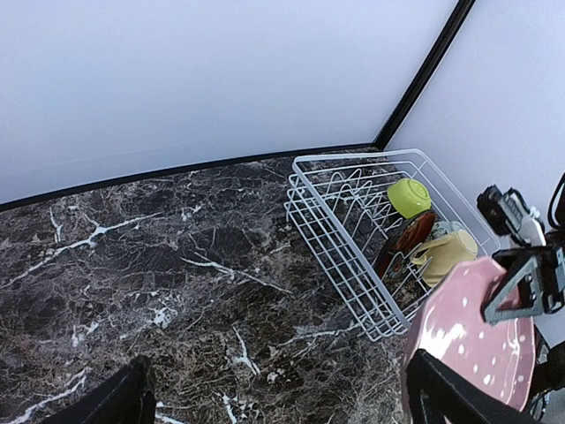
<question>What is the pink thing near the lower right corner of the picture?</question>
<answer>It is a pink plate with pale dots on it.</answer>
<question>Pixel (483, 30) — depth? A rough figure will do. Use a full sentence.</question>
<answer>The estimated depth of pixel (483, 30) from the camera is 0.55 m.</answer>
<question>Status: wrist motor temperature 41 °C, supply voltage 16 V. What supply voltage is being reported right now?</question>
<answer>The supply voltage is 16 V.</answer>
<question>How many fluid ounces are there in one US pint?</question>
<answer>16 US fluid ounces</answer>
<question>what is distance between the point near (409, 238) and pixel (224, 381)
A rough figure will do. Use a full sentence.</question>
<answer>The distance separating the point near (409, 238) and pixel (224, 381) is roughly 0.34 m.</answer>
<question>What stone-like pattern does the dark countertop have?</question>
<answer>Marbled</answer>
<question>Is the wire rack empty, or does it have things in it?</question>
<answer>The rack has several items in it.</answer>
